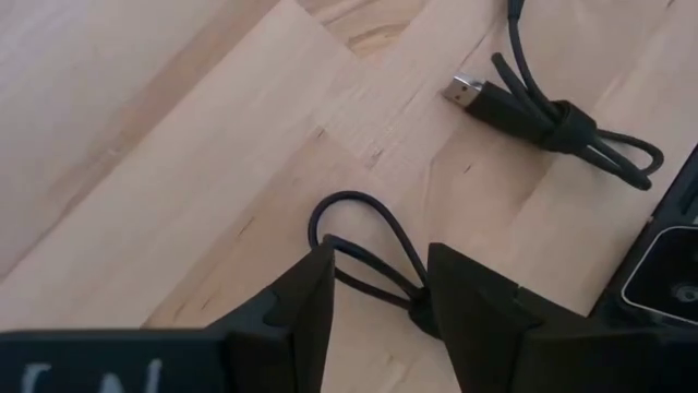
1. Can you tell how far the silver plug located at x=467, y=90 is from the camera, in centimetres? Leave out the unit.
14.9
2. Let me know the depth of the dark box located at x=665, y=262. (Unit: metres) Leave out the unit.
0.147
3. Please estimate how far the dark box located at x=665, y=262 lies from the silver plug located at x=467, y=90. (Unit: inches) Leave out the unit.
4.4
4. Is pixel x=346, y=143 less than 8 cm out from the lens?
No
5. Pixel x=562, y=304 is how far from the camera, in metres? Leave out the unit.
0.161
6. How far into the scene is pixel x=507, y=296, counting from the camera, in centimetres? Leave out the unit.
7.1
